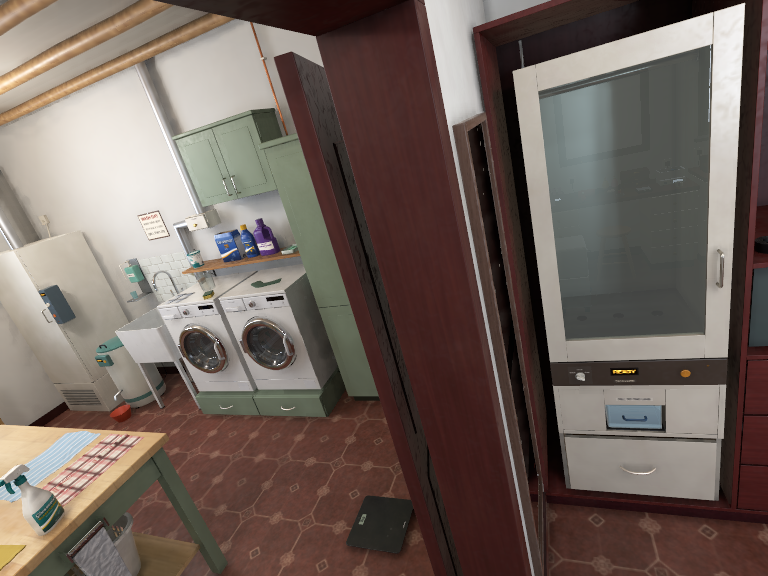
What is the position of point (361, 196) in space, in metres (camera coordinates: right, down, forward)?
(-0.046, -0.186, 0.840)

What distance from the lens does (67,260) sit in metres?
3.920

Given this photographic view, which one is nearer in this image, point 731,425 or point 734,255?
point 734,255

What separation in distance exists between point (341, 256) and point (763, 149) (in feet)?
6.077

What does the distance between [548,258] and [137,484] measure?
196.3cm

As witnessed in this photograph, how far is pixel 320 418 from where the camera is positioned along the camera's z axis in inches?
124.24

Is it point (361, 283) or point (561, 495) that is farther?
point (561, 495)

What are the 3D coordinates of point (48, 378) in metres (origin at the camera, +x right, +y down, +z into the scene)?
(-3.500, 0.944, 4.311)

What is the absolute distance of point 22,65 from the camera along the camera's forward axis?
8.405 feet

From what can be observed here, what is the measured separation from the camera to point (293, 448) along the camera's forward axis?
2.914 metres

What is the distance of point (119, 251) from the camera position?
4.058 meters

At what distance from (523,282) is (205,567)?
2.224 m

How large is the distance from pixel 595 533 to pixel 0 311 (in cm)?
520.5

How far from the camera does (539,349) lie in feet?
7.718

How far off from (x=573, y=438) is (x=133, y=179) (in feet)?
12.708

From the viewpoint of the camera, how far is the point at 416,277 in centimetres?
87.7

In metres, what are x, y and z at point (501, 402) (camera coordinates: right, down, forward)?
(0.327, 0.319, 1.152)

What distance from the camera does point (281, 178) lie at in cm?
258.1

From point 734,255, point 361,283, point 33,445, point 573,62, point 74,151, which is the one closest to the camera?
point 361,283

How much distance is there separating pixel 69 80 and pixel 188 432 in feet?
9.459

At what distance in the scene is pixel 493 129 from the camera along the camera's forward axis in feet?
4.634

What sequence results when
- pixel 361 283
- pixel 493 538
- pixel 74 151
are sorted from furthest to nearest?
1. pixel 74 151
2. pixel 493 538
3. pixel 361 283

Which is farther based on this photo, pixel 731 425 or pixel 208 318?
pixel 208 318
